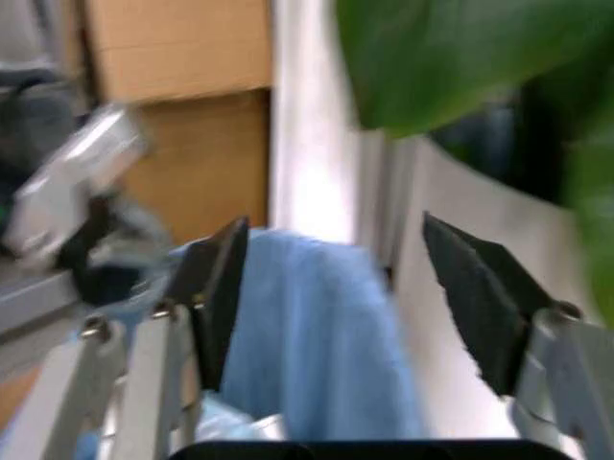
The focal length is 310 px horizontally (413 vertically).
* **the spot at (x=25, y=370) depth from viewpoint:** 64.5 centimetres.
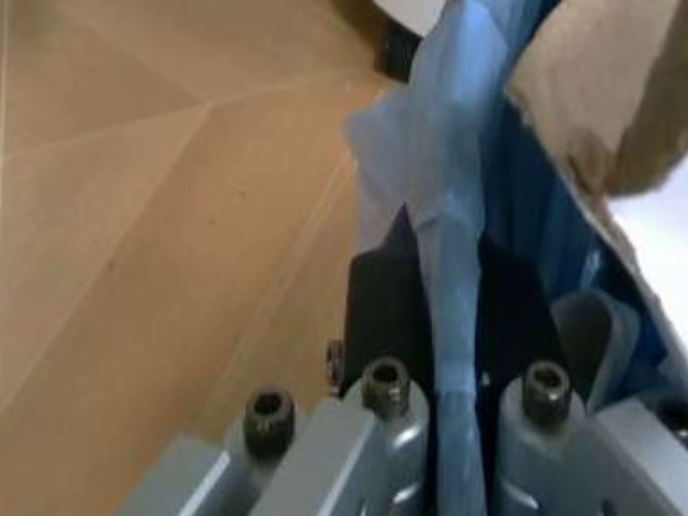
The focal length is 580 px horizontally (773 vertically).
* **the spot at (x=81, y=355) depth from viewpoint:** 50.2 centimetres.
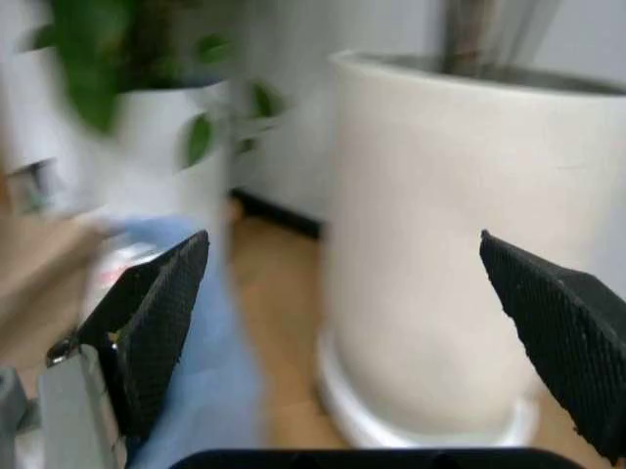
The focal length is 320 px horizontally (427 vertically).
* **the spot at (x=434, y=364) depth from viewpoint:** 42.9 centimetres.
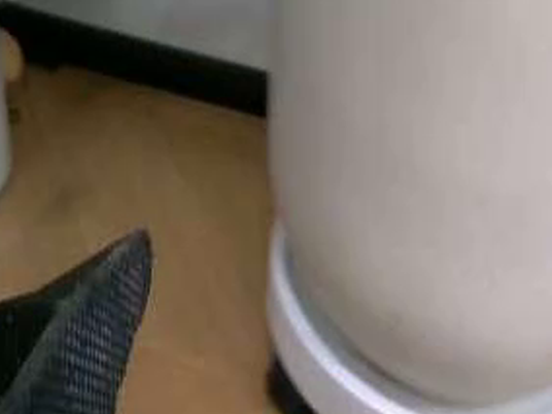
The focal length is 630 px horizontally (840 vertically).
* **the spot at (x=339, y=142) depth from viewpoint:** 47.3 centimetres.
